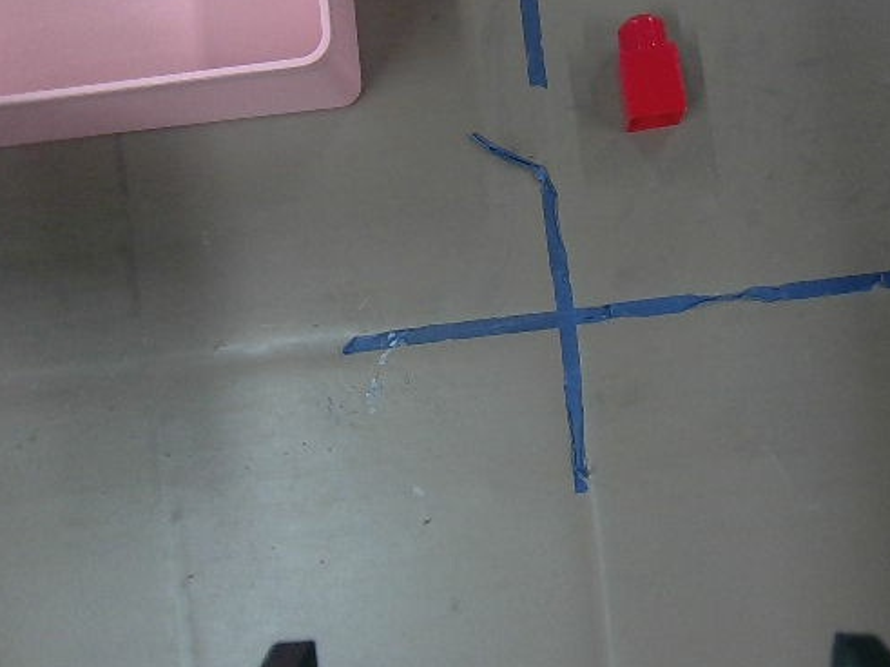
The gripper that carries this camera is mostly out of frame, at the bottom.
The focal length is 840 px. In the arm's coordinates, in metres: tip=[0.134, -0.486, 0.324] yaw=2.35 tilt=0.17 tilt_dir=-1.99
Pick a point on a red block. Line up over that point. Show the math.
Red block: at (651, 58)
Going straight down, the gripper lands at: (567, 478)
Offset right in the picture ≈ 0.052 m
Offset up in the picture ≈ 0.227 m
Picture right, in the arm's axes = (cos(yaw), sin(yaw)) = (cos(2.35), sin(2.35)) = (-0.703, 0.711)
Picture up, in the arm's axes = (-sin(yaw), cos(yaw)) = (-0.711, -0.703)
Move = offset right · picture right + offset up · picture up = 0.052 · (-0.703, 0.711) + 0.227 · (-0.711, -0.703) = (-0.198, -0.123) m
Goal = tip + move = (0.134, -0.486) + (-0.198, -0.123) = (-0.064, -0.609) m
Length of the move = √((-0.198)² + (-0.123)²) = 0.233 m
Lined up to begin with (within 0.02 m)? 0.233 ≥ 0.02, so no
